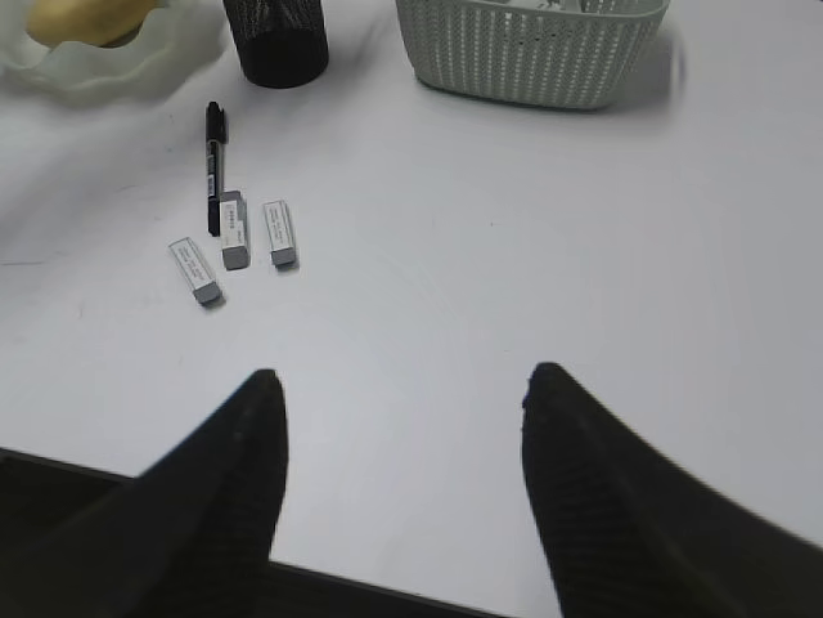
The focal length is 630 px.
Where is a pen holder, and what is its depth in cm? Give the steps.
Position in the image: (278, 35)
Edges: (235, 44), (327, 44)
Size in pixels = 327 - 235 = 92 px
Actual size ≈ 7.3 cm
Depth = focal length * actual size / size in pixels = 630 * 7.3 / 92 = 50.0 cm
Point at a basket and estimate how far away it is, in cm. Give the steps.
Position in the image: (530, 52)
Edges: (408, 54), (639, 54)
Size in pixels = 639 - 408 = 231 px
Actual size ≈ 17.3 cm
Depth = focal length * actual size / size in pixels = 630 * 17.3 / 231 = 47.2 cm
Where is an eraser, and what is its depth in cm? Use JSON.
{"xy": [187, 254], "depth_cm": 41.7}
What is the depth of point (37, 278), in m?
0.42
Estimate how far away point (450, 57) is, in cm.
48.4
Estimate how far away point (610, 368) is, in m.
0.37
